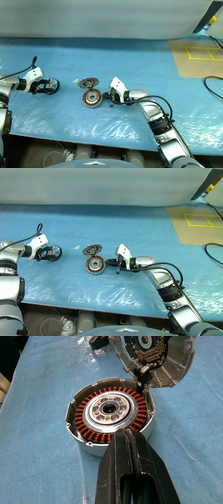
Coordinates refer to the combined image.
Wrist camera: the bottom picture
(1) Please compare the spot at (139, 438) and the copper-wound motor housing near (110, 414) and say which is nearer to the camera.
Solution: The spot at (139, 438)
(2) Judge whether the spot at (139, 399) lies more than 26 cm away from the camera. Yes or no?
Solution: No
